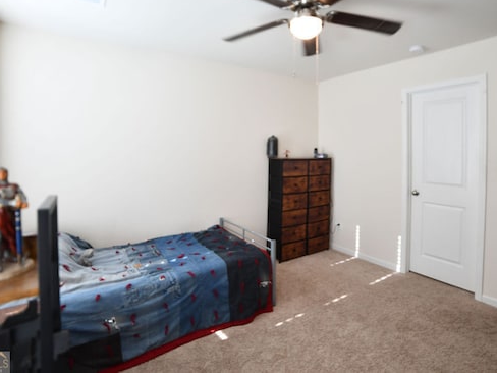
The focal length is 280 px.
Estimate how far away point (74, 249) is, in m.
2.39
